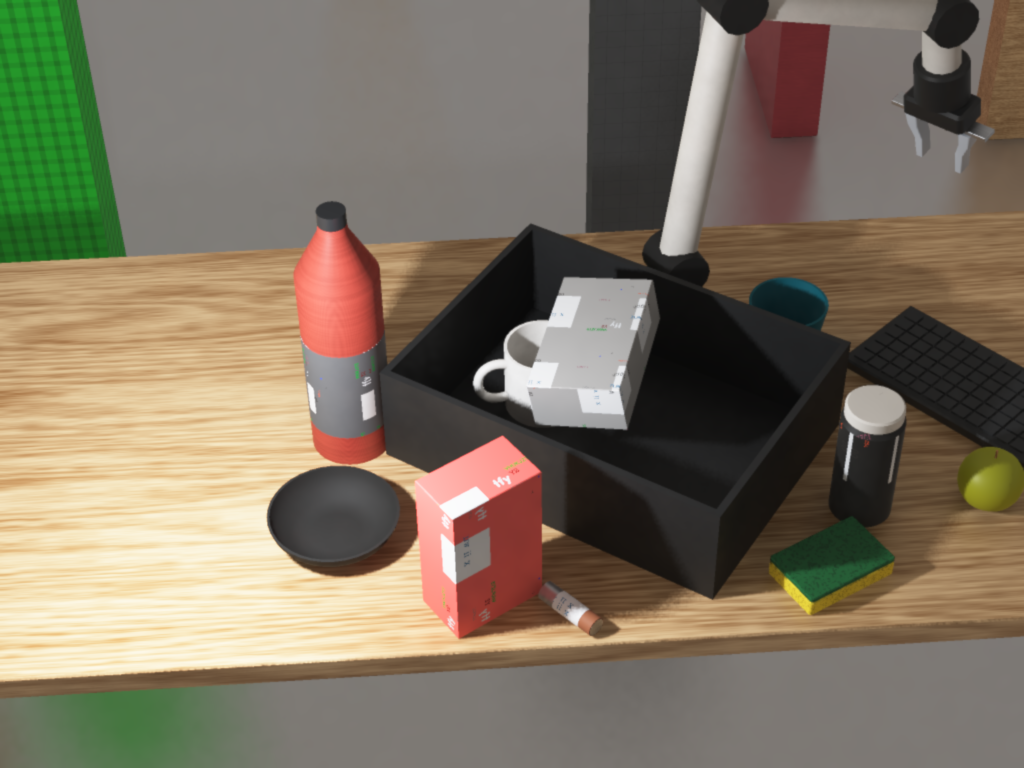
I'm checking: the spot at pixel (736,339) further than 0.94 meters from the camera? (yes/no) Yes.
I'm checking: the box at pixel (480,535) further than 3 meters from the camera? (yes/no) No.
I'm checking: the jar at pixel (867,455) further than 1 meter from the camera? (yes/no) Yes.
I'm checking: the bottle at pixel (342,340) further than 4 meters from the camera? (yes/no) No.
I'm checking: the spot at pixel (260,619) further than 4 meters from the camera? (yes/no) No.
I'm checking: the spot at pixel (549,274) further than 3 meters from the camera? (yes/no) No.
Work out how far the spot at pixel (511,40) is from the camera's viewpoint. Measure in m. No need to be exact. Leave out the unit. 4.4
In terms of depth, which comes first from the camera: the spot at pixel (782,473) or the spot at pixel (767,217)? spot at pixel (782,473)
